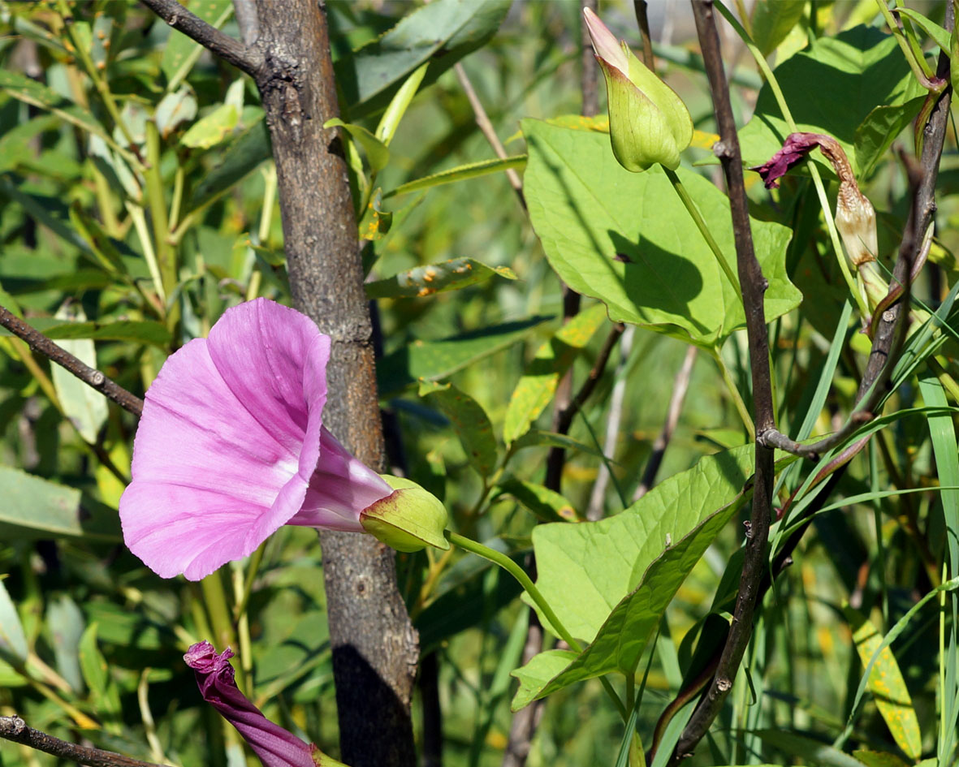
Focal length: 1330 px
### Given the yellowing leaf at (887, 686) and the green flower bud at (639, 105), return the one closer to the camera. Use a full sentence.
Depth-wise, of the yellowing leaf at (887, 686) and the green flower bud at (639, 105), the nearer is the green flower bud.

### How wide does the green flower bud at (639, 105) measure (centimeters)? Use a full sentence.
The physical width of the green flower bud at (639, 105) comes out to 1.3 cm.

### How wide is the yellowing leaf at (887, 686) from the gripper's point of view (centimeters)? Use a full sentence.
From the image, the width of the yellowing leaf at (887, 686) is estimated at 0.9 cm.

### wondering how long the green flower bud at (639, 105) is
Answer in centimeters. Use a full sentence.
The real-world length of the green flower bud at (639, 105) comes to approximately 3.4 cm.

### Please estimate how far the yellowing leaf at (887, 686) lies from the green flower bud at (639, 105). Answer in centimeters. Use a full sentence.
A straight line from the yellowing leaf at (887, 686) to the green flower bud at (639, 105) would be 17.0 cm long.

